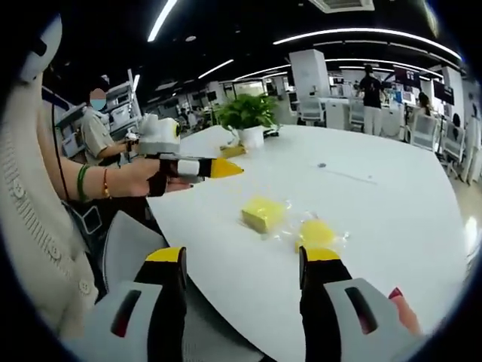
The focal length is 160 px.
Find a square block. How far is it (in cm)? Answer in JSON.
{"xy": [262, 214], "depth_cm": 38.7}
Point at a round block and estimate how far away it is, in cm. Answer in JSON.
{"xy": [315, 232], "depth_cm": 30.4}
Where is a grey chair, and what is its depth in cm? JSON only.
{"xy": [124, 253], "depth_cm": 24.3}
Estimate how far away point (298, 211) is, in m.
0.420
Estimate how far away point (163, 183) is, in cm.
27.2
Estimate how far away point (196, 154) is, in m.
1.079
